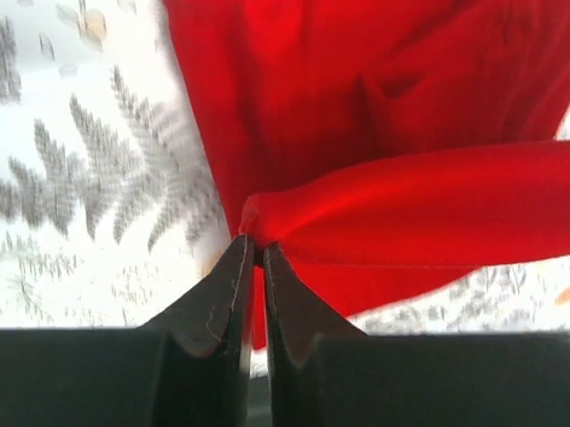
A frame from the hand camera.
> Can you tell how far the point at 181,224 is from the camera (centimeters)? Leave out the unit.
24
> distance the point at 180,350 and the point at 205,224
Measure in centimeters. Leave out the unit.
21
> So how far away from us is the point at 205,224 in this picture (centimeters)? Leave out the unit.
25
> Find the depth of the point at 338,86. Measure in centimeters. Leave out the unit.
22
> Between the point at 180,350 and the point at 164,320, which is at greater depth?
point at 164,320
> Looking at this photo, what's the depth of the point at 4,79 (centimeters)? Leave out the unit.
16
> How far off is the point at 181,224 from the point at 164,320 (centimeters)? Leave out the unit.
17
